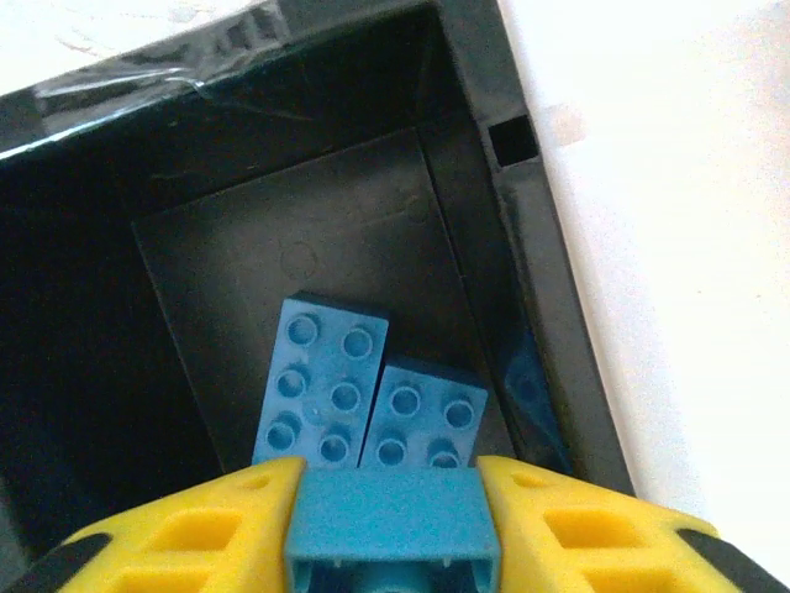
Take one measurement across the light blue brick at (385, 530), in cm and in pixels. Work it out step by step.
Real span ≈ 3.0 cm
Opposite edges: (289, 530), (494, 530)
Span in pixels = 494 − 289 = 205 px
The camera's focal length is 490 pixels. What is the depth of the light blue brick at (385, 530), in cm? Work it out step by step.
Distance from the camera = focal length × real span ÷ span in pixels = 490 × 3.0 ÷ 205 = 7.2 cm
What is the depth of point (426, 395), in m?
0.14
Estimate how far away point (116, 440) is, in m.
0.13
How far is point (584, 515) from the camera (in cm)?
7.0
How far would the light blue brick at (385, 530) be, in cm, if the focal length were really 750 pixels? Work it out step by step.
Distance from the camera = focal length × real span ÷ span in pixels = 750 × 3.0 ÷ 205 = 11.0 cm
